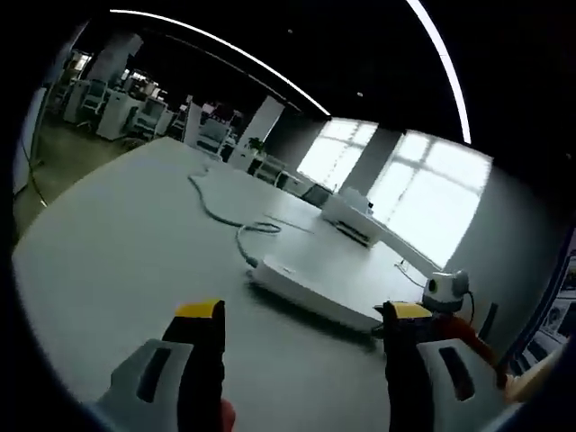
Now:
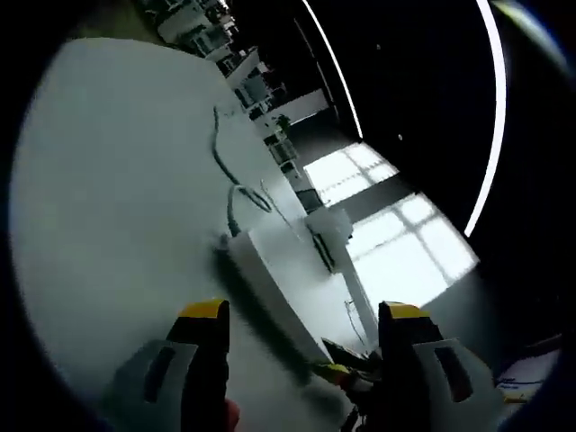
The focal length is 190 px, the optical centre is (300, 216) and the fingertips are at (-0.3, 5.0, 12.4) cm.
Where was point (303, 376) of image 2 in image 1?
[369, 345]
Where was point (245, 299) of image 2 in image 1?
[292, 310]
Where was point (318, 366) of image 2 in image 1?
[374, 331]
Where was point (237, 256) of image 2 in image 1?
[265, 282]
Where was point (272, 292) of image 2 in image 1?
[312, 297]
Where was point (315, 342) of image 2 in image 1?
[367, 316]
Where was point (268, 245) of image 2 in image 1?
[298, 259]
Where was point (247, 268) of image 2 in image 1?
[279, 288]
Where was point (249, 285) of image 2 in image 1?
[289, 299]
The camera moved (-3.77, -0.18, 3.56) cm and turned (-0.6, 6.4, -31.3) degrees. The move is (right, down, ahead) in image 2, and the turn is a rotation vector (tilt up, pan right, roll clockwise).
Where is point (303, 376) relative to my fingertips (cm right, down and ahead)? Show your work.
Match in image 1: (369, 345)
Lens distortion: too large to triangulate
Depth by eye ≈ 19.4 cm
Right of the camera ≈ 0.4 cm
Down from the camera ≈ 22.4 cm
Offset = (right, down, depth) - fingertips = (0.4, 22.4, 19.4) - (-0.3, 5.0, 12.4) = (0.7, 17.4, 7.0) cm
Would the fingertips close on that exact spot? no
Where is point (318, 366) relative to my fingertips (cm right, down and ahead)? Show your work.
Match in image 1: (374, 331)
Lens distortion: too large to triangulate
Depth by eye ≈ 18.5 cm
Right of the camera ≈ 2.2 cm
Down from the camera ≈ 19.2 cm
Offset = (right, down, depth) - fingertips = (2.2, 19.2, 18.5) - (-0.3, 5.0, 12.4) = (2.5, 14.2, 6.1) cm
Would the fingertips close on that exact spot? no
